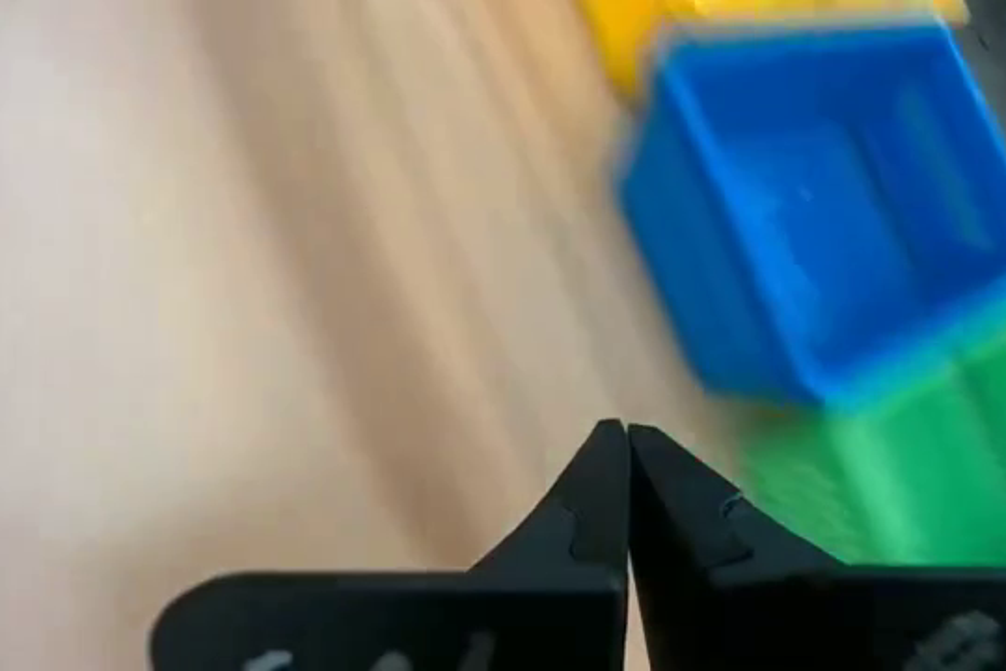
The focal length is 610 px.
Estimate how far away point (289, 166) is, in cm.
17.7
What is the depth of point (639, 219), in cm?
21.6
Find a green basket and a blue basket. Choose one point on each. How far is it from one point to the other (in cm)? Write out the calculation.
Green basket: at (995, 468), depth ≈ 26.2 cm
Blue basket: at (833, 215), depth ≈ 27.1 cm
Difference in the image plane ≈ 13.1 cm
Depth difference = 27.1 - 26.2 = 0.9 cm
Straight-line distance = √(difference in the image plane² + depth difference²) = √(13.1² + 0.9²) = 13.1 cm
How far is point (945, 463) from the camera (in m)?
0.256
